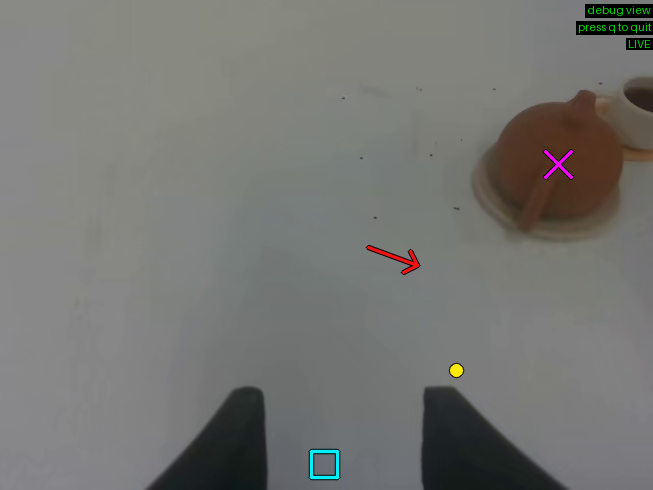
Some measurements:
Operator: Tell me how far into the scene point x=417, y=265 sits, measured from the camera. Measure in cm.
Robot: 41.6
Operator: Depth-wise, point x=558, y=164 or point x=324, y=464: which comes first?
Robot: point x=324, y=464
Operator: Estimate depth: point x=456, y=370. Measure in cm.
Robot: 37.1
